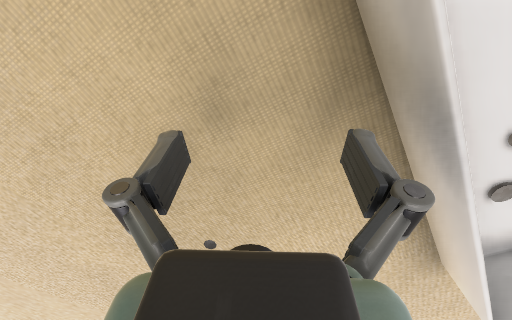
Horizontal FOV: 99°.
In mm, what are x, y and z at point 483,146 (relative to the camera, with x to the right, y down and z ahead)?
(174, -10, 167)

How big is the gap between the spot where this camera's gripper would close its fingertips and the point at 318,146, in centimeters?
6.1

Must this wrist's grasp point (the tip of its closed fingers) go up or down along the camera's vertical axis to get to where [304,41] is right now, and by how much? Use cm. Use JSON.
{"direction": "up", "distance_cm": 6.4}

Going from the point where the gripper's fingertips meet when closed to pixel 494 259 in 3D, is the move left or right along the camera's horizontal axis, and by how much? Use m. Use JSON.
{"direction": "right", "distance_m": 0.247}

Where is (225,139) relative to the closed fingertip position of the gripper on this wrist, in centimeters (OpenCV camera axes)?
(-2.9, -0.7, 4.1)

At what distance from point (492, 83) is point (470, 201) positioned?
8.9 centimetres

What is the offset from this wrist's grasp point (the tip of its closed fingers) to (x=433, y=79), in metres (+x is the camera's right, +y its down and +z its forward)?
(0.065, -0.023, -0.049)

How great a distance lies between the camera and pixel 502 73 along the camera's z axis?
0.454 ft

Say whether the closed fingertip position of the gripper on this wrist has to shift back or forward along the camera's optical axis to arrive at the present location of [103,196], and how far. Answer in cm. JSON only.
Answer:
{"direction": "back", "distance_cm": 4.4}

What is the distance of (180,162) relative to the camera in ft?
0.42

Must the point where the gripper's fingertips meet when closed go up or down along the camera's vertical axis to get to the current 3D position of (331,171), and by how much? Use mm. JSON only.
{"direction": "down", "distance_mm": 19}

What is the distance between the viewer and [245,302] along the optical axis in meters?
0.03

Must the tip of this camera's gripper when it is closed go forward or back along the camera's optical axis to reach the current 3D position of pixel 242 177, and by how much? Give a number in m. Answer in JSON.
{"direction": "forward", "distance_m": 0.062}

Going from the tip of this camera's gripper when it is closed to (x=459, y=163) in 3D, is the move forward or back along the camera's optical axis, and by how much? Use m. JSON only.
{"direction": "back", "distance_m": 0.036}

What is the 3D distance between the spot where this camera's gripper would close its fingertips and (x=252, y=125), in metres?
0.04

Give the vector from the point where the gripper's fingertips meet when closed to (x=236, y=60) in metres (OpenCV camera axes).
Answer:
(-0.018, -0.056, 0.007)

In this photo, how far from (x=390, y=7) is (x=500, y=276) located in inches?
11.50

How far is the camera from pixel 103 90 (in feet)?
0.52

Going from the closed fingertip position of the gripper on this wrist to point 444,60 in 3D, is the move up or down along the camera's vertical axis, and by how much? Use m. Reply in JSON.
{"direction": "up", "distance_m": 0.025}

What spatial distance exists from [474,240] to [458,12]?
0.13 meters
